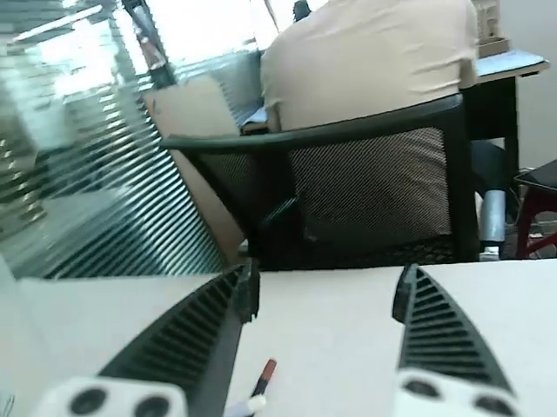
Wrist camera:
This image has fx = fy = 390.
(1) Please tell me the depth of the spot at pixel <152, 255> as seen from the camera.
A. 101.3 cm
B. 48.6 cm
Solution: A
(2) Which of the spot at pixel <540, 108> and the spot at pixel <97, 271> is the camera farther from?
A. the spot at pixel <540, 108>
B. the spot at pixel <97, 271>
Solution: A
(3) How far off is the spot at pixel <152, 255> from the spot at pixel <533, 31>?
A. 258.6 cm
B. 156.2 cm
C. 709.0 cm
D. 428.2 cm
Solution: B
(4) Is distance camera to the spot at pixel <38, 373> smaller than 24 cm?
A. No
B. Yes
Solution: A
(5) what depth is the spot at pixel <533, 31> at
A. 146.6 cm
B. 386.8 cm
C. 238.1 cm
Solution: A
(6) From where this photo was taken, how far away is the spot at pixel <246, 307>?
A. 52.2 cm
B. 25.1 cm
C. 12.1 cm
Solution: C
